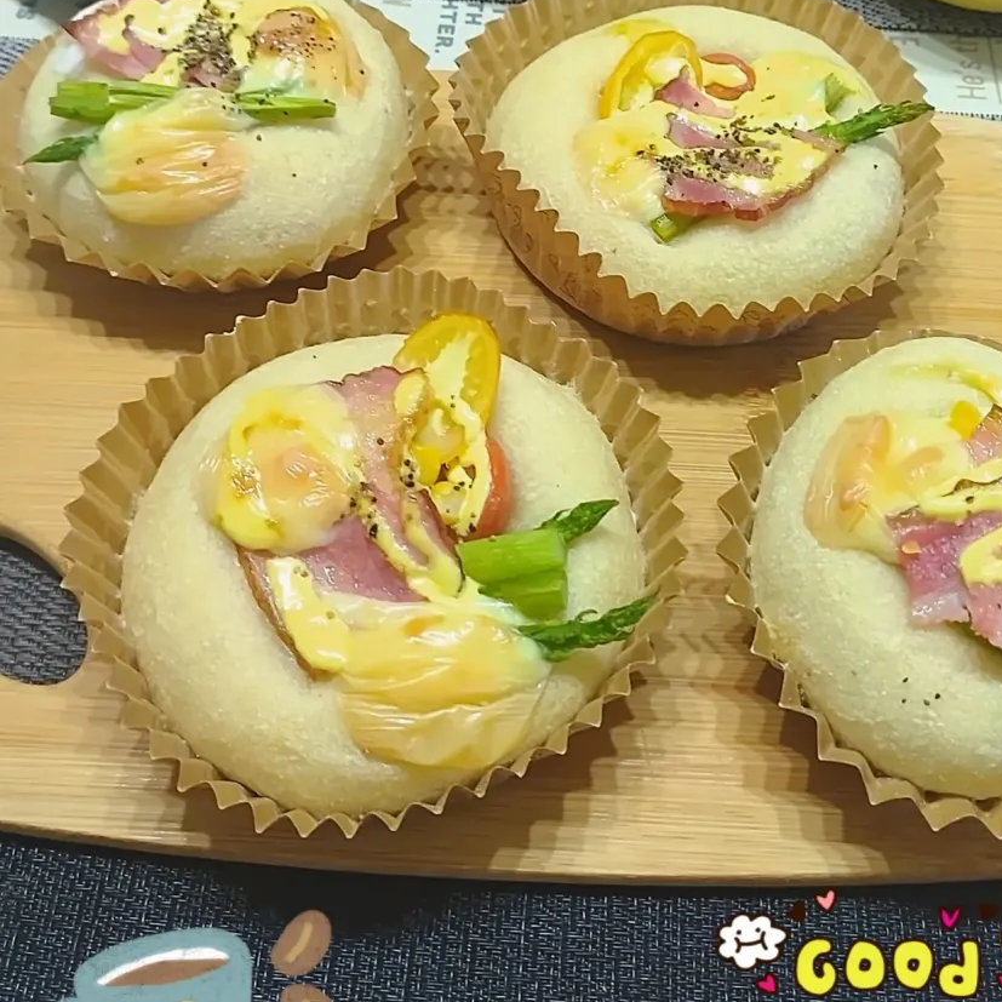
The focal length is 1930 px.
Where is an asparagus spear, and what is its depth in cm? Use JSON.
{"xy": [144, 91], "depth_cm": 41.3}
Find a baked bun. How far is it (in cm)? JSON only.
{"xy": [405, 683], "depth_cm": 34.4}
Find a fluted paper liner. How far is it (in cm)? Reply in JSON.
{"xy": [330, 326], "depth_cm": 41.4}
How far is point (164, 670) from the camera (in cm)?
35.9
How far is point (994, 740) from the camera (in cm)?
35.5
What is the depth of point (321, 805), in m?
0.350
